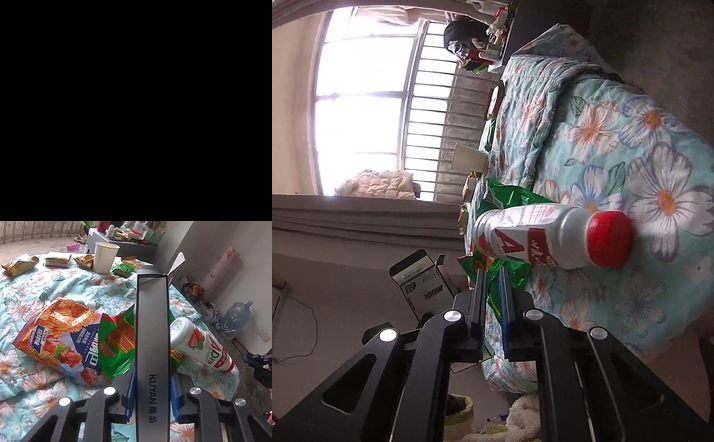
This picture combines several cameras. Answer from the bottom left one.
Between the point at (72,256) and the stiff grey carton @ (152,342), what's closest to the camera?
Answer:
The stiff grey carton @ (152,342)
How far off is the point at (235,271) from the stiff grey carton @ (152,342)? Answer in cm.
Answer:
183 centimetres
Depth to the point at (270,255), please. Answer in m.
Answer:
0.95 metres
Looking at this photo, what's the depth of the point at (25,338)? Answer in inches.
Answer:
7 inches
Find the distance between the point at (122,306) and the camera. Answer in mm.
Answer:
349 millimetres
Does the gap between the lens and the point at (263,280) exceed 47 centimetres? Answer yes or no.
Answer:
Yes
